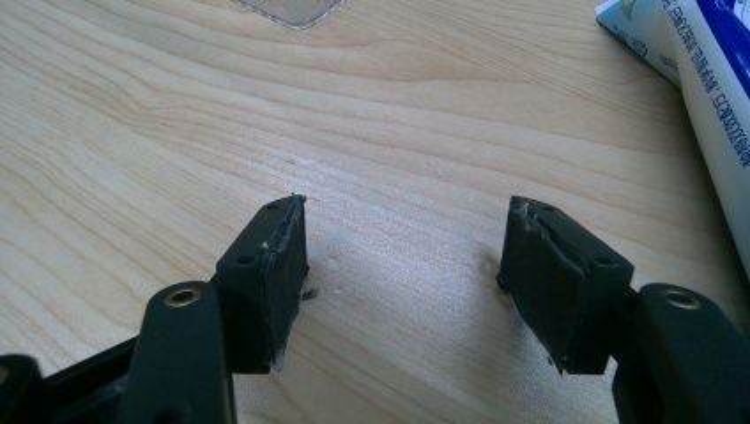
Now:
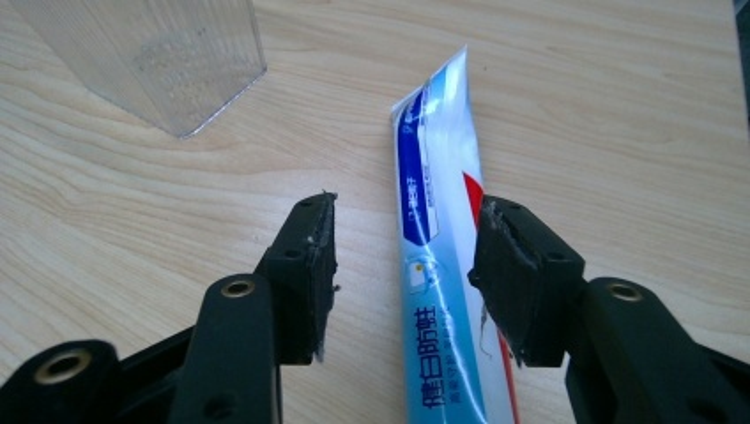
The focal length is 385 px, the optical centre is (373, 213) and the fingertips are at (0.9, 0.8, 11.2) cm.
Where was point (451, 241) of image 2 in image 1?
out of view
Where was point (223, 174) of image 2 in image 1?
[368, 78]
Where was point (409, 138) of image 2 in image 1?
[726, 16]
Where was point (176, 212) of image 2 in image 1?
[300, 126]
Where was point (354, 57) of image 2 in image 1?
out of view
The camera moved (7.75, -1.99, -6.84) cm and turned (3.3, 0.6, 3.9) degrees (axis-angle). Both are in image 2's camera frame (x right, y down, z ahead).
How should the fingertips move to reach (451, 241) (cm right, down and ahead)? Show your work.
Match in image 1: out of view, so can't triangulate
Depth ≈ 15.0 cm
Right of the camera = (x − centre x) × depth ÷ focal length = (451 − 373) × 15.0 ÷ 385 = 3.0 cm
Down from the camera = (y − centre y) × depth ÷ focal length = (241 − 213) × 15.0 ÷ 385 = 1.1 cm
From the fingertips = (right, down, depth) − fingertips = (3.0, 1.1, 15.0) − (0.9, 0.8, 11.2) = (2.1, 0.3, 3.8) cm
Would the fingertips close on that exact spot? no
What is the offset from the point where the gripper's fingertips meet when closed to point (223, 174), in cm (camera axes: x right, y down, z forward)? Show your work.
Match in image 1: (368, 78)
Lens distortion: small
Corrected for the turn = (368, 78) rotated by (-3.3, -0.6, -3.9) degrees = (356, 103)
Parallax in x = 356 − 223 = 133 px
Pixels from centre = 356 − 373 = -17 px
Depth = (focal length × move right − pixels from centre × move ahead) ÷ parallax = (385 × 7.75 − (-17) × (-6.84)) ÷ 133 = (2983.75 − 116.28) ÷ 133 = 2867.47 ÷ 133 = 21.6 cm
Right of the camera = (x − centre x) × depth ÷ focal length = (223 − 373) × 21.6 ÷ 385 = -8.4 cm
Down from the camera = (y − centre y) × depth ÷ focal length = (174 − 213) × 21.6 ÷ 385 = -2.2 cm
From the fingertips = (right, down, depth) − fingertips = (-8.4, -2.2, 21.6) − (0.9, 0.8, 11.2) = (-9.3, -3.0, 10.4) cm
Would the fingertips close on that exact spot? no
